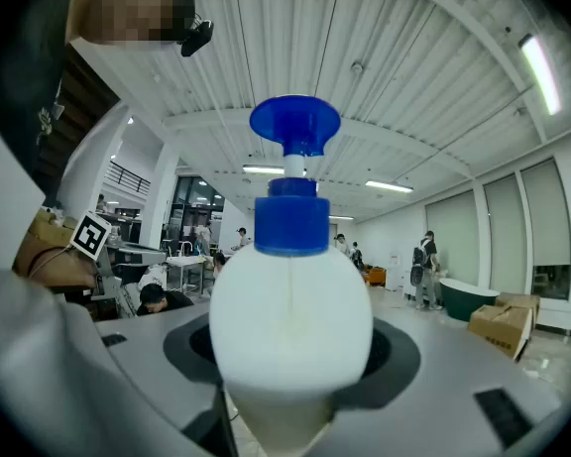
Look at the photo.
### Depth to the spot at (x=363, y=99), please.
approx. 129.7 centimeters

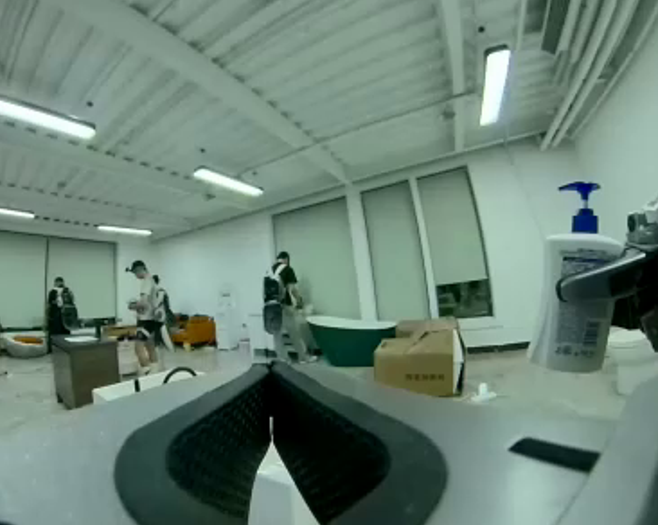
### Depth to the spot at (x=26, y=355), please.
approx. 288.0 centimeters

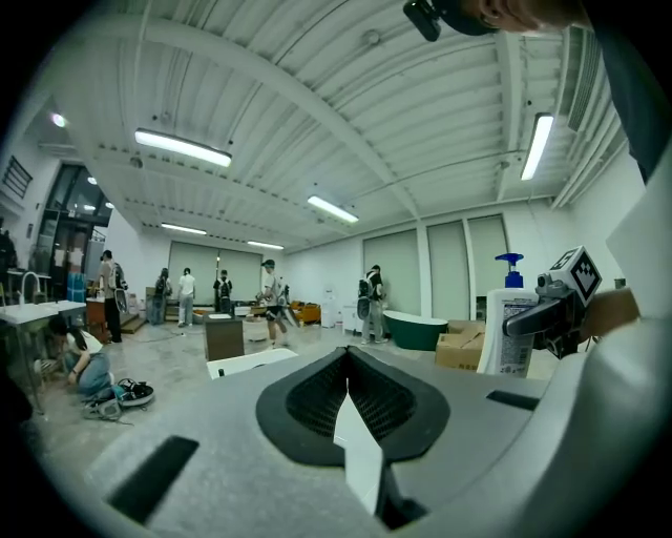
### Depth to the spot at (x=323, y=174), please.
approx. 223.6 centimeters

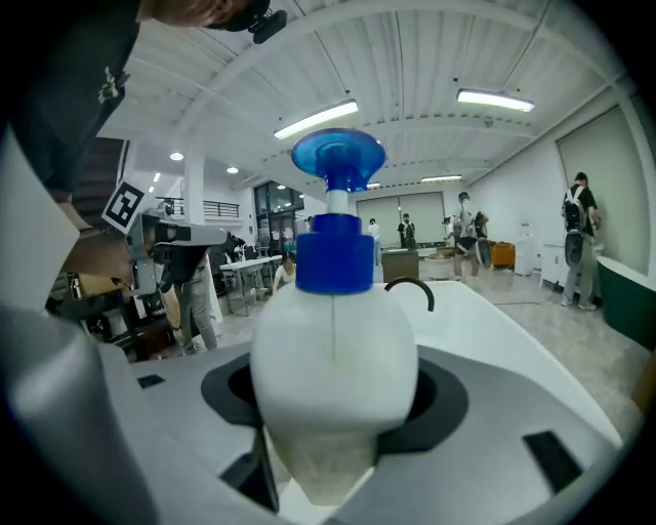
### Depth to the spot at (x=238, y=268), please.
approx. 208.5 centimeters

